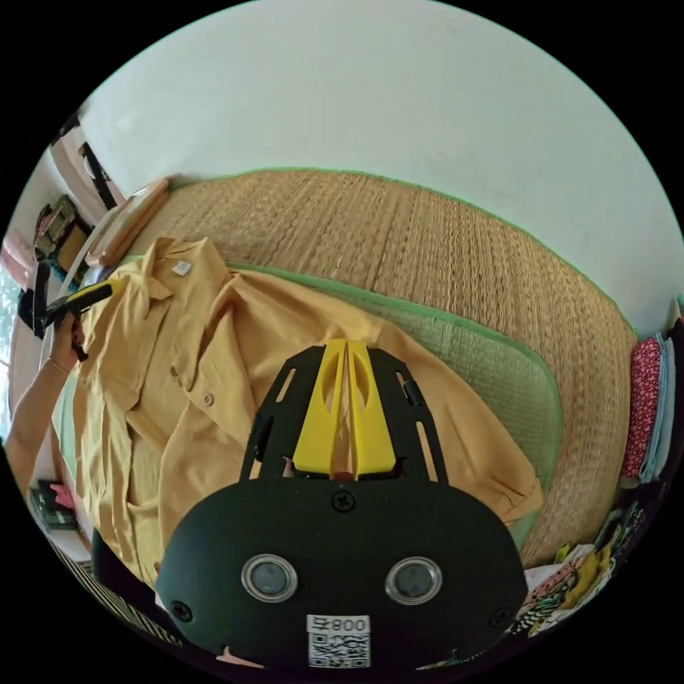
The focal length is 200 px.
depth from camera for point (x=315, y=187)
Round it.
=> 32 cm
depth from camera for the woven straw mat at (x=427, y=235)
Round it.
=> 28 cm
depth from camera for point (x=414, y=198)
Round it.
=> 31 cm
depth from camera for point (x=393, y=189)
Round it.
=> 32 cm
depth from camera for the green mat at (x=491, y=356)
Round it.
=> 22 cm
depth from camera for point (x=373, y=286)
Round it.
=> 25 cm
